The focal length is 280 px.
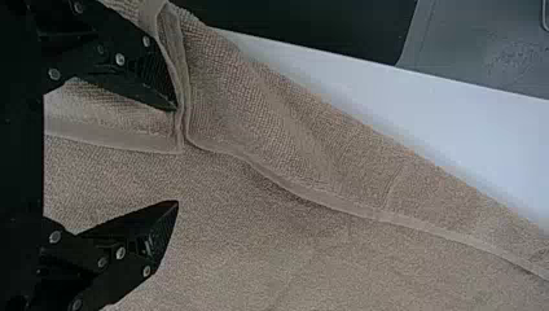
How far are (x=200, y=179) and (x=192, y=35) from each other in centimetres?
10.3

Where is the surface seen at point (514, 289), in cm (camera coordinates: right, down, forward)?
(26.6, 15.3, 31.5)

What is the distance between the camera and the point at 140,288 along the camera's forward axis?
0.750 feet

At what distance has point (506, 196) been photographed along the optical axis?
0.899 feet

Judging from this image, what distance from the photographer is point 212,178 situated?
21.8 cm

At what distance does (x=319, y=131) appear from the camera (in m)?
0.219

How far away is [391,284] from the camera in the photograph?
27.4 centimetres

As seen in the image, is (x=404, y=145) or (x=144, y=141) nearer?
(x=144, y=141)

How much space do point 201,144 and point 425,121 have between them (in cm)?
18.2

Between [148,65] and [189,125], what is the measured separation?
5.2 cm

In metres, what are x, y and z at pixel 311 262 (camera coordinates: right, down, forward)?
(0.029, 0.096, 0.249)

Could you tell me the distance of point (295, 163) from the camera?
8.63 inches

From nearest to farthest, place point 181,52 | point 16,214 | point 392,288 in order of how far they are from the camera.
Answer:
point 16,214 < point 181,52 < point 392,288

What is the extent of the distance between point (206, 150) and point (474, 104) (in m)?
0.224

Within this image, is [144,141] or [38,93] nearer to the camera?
[38,93]

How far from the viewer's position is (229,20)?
19.4cm

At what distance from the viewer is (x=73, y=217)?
0.671 feet

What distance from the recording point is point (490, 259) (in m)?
0.293

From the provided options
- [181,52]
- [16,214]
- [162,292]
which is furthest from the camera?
[162,292]

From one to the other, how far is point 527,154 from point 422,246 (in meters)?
0.130

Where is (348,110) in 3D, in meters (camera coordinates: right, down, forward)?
(0.055, -0.034, 0.220)

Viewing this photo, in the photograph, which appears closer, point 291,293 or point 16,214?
point 16,214
